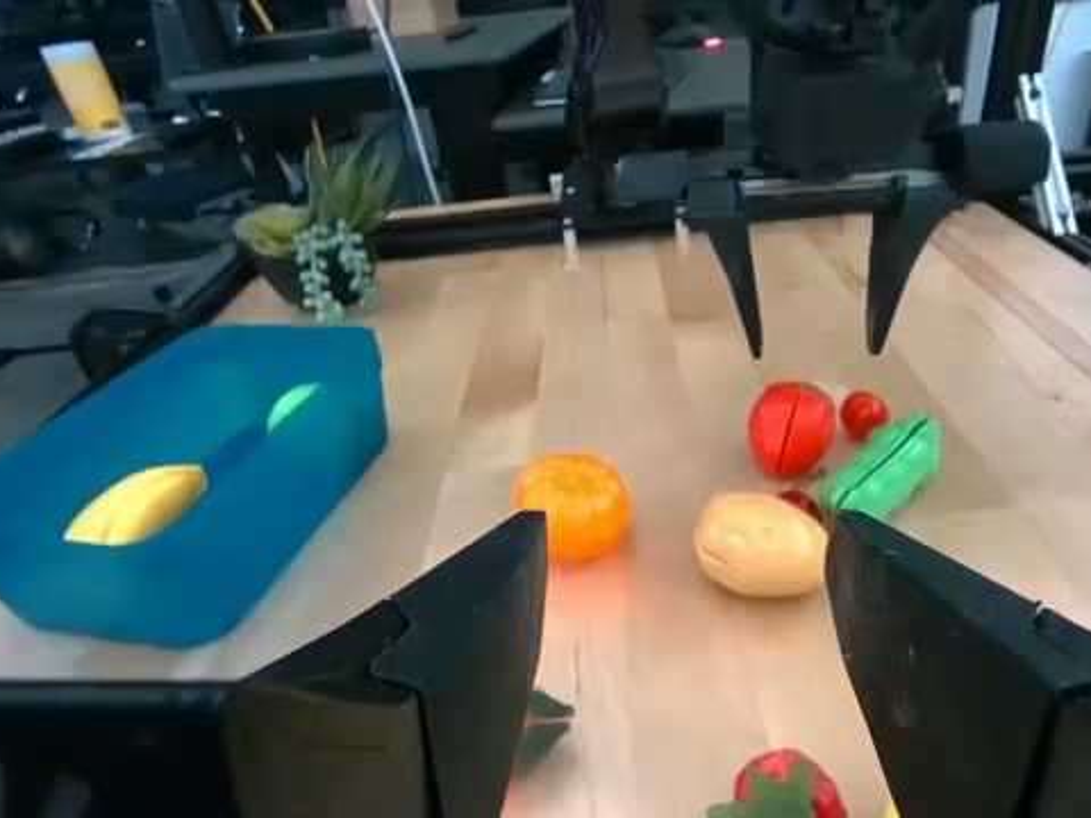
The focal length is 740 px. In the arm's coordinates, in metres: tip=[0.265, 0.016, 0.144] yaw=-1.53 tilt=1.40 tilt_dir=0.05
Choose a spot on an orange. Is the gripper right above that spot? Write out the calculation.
Orange: at (569, 487)
Spot straight below the gripper: below the picture
Error right in the picture ≈ -0.045 m
Error up in the picture ≈ 0.180 m
Picture right, in the arm's axes = (cos(yaw), sin(yaw)) = (cos(-1.53), sin(-1.53)) = (0.041, -0.999)
Picture up, in the arm's axes = (-sin(yaw), cos(yaw)) = (0.999, 0.041)
Move = error right × picture right + error up × picture up = -0.045 × (0.041, -0.999) + 0.180 × (0.999, 0.041) = (0.178, 0.052) m
Target = tip + move = (0.265, 0.016) + (0.178, 0.052) = (0.443, 0.068) m
Distance to move = √(0.178² + 0.052²) = 0.185 m
Lined up (within 0.02 m)? 0.185 ≥ 0.02, so no
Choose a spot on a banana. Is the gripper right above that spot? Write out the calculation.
Banana: at (146, 501)
Spot straight below the gripper: below the picture
Error right in the picture ≈ -0.243 m
Error up in the picture ≈ 0.190 m
Picture right, in the arm's axes = (cos(yaw), sin(yaw)) = (cos(-1.53), sin(-1.53)) = (0.041, -0.999)
Picture up, in the arm's axes = (-sin(yaw), cos(yaw)) = (0.999, 0.041)
Move = error right × picture right + error up × picture up = -0.243 × (0.041, -0.999) + 0.190 × (0.999, 0.041) = (0.180, 0.251) m
Target = tip + move = (0.265, 0.016) + (0.180, 0.251) = (0.445, 0.267) m
Distance to move = √(0.180² + 0.251²) = 0.309 m
Lined up (within 0.02 m)? 0.309 ≥ 0.02, so no
